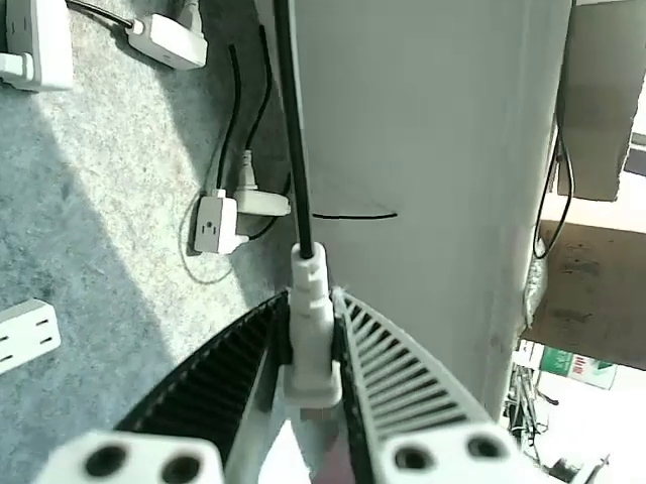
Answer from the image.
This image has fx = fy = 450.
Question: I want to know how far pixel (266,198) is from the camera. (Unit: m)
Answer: 0.466 m.

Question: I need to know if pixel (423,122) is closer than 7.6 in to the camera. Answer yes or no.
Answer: No.

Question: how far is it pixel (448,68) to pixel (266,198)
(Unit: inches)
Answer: 8.2 in.

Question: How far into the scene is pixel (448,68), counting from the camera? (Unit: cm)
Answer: 38.9 cm.

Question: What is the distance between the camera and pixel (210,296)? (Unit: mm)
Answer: 450 mm.

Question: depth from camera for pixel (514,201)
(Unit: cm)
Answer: 44.0 cm.

